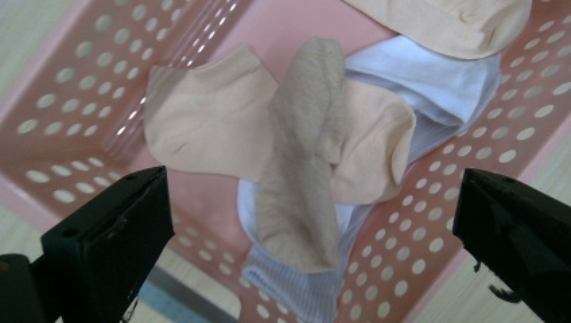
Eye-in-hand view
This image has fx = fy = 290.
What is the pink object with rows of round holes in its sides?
It is a plastic basket.
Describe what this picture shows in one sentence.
A gripper with two black fingers is held over a pink plastic basket containing several beige, tan and pale blue-white socks.
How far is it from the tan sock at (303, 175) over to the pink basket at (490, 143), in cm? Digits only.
11.4
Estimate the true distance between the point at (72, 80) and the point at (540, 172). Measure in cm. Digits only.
33.5
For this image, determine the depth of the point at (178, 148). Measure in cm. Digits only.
20.6
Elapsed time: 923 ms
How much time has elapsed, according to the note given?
The elapsed time is 923 ms.
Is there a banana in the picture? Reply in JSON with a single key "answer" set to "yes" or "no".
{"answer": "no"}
